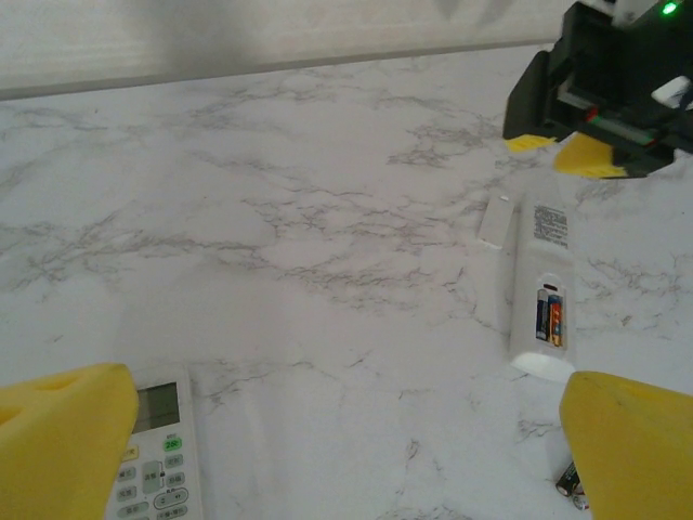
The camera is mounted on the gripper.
- grip width for the white remote control (inches): 2
- range to the white remote control (inches): 14
